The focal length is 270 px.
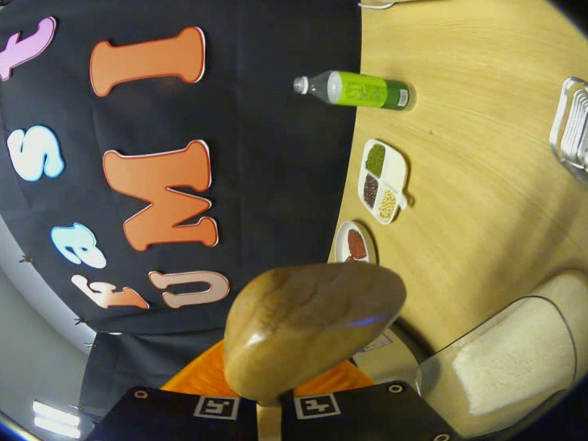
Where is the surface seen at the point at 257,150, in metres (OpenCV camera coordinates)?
(-0.087, -0.196, 0.611)

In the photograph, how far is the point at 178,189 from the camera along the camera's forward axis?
24.93 inches

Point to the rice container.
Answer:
(511, 359)

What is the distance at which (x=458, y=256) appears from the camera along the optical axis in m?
0.319

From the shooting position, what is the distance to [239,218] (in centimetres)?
72.9

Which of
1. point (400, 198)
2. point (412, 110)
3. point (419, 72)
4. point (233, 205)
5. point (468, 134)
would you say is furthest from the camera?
point (233, 205)

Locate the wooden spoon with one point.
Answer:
(309, 325)

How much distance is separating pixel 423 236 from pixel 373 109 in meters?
0.318

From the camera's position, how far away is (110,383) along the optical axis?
0.762 metres

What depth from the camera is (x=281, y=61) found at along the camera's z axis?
1.560ft

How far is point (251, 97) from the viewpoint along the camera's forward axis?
0.521 meters

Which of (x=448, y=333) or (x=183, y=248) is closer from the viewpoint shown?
(x=448, y=333)

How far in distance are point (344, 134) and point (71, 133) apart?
0.735 metres

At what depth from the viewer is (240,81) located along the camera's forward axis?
491 millimetres

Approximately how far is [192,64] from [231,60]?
90mm

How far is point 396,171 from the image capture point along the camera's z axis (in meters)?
0.437

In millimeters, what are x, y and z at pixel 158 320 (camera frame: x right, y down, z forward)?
(-557, 492, 912)

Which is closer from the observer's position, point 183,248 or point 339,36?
point 339,36

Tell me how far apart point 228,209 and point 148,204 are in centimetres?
23.0
